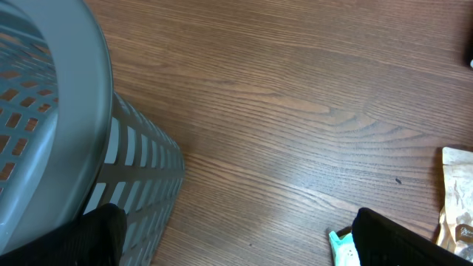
* **in-plane offset from the tool axis to the grey slotted laundry basket at (89, 156):** left by 5.0 centimetres, up by 2.9 centimetres
